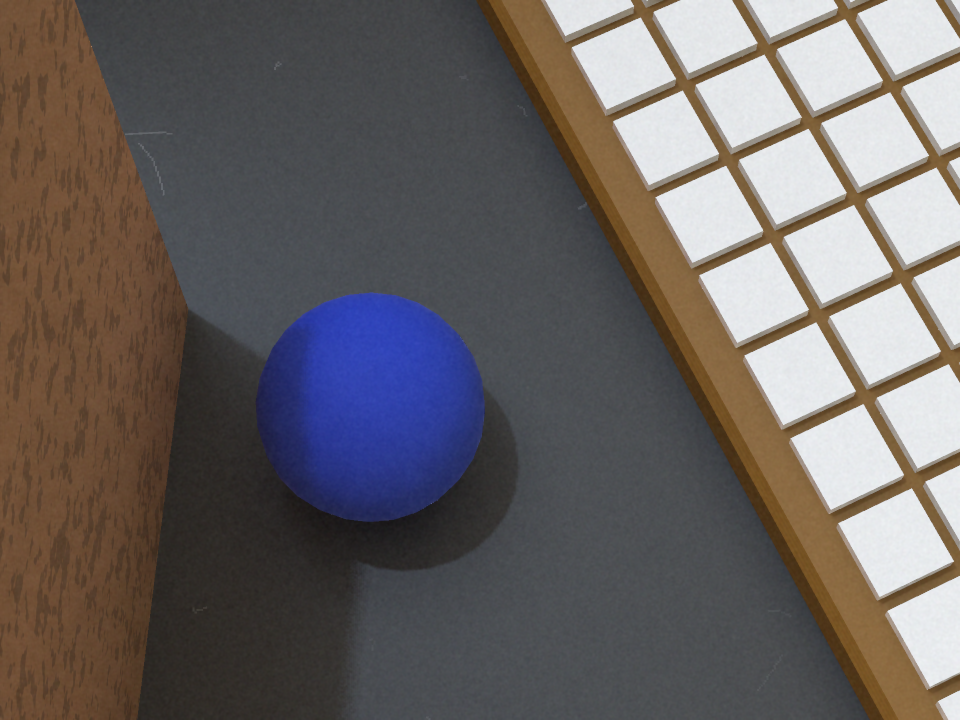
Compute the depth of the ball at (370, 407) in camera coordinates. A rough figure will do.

40 cm

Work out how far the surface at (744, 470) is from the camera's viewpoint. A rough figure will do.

43 cm

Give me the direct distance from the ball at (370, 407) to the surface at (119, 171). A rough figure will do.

6 cm

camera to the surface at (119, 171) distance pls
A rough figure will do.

38 cm

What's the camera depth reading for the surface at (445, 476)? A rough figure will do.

41 cm

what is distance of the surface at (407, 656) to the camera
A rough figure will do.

43 cm

